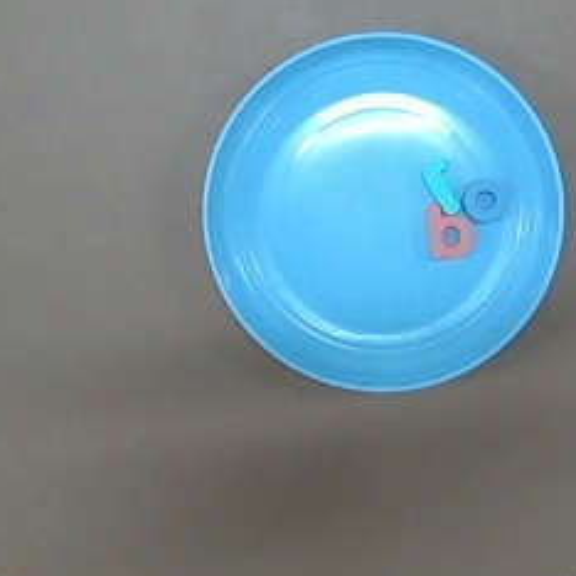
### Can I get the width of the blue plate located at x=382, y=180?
That'd be about 19.7 cm.

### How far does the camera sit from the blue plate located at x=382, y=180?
Looks like 53.7 cm.

